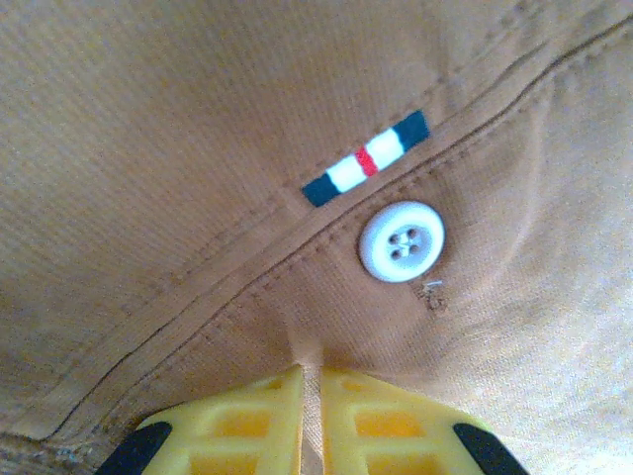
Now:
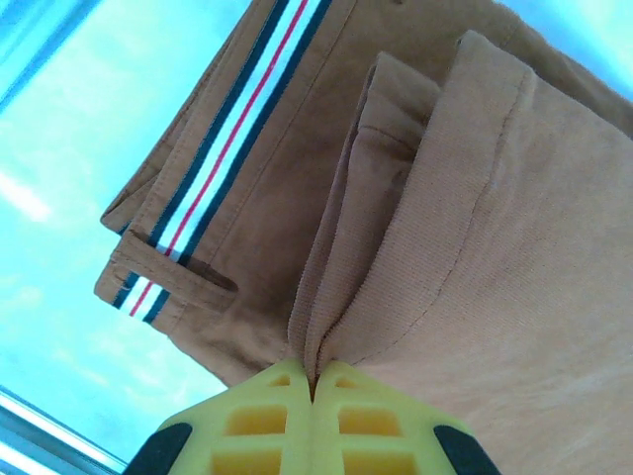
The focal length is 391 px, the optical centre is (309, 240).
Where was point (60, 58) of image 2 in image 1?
out of view
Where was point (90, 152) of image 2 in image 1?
out of view
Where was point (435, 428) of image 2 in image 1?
on the gripper
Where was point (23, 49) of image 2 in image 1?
out of view
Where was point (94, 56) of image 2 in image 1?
out of view
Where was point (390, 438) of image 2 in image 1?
on the gripper
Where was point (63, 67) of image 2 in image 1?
out of view
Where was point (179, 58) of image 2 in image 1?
out of view
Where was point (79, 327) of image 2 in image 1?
out of view
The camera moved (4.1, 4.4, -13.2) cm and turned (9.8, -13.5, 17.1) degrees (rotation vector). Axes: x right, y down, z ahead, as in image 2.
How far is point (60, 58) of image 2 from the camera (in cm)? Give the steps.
Same point in image 1: out of view, so can't triangulate
Depth ~ 18.5 cm
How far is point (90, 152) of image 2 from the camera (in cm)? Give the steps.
Same point in image 1: out of view, so can't triangulate
Depth ~ 19.6 cm
